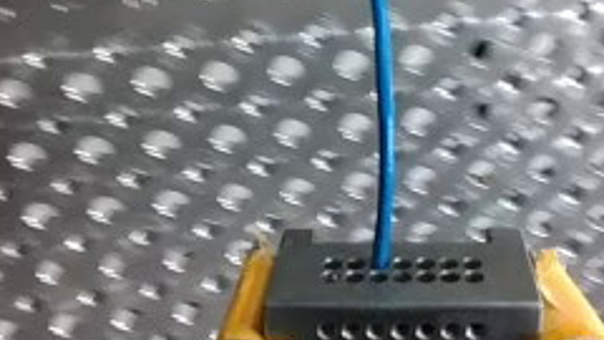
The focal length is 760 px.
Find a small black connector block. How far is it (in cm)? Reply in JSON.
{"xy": [454, 300], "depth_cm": 11.3}
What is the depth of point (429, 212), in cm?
24.8
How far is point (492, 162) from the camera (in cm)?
24.4
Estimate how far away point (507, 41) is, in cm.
23.0
